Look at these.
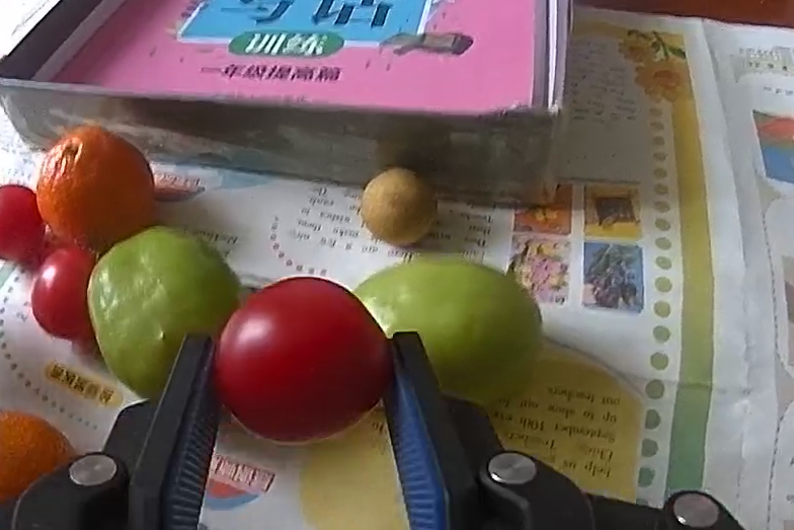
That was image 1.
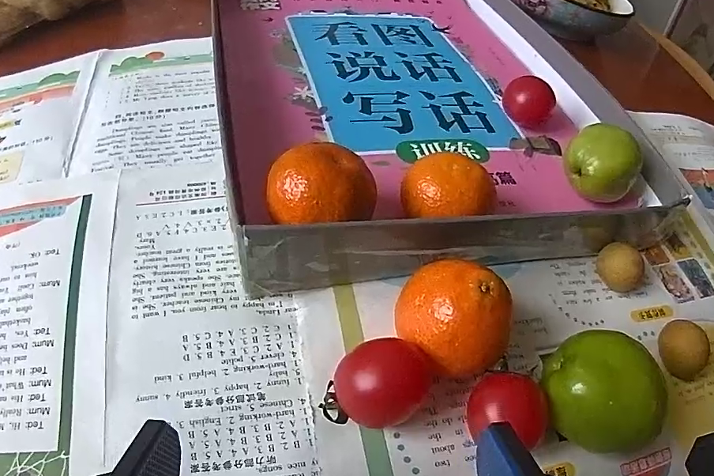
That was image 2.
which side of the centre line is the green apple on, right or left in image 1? Left.
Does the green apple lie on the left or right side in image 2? Right.
